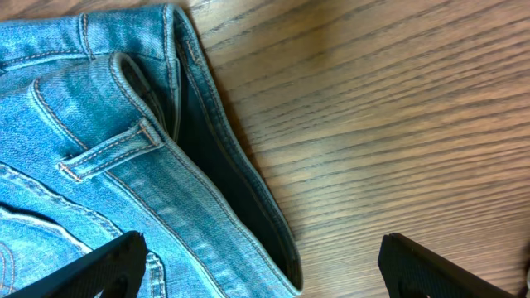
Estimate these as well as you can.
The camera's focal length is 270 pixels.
end effector tip to the pocket at (x=39, y=247) distance ... 15 centimetres.
lateral correction for the jeans at (x=124, y=161) ... 6 centimetres to the left.
the jeans at (x=124, y=161) depth along approach from fingertips ... 3 centimetres.
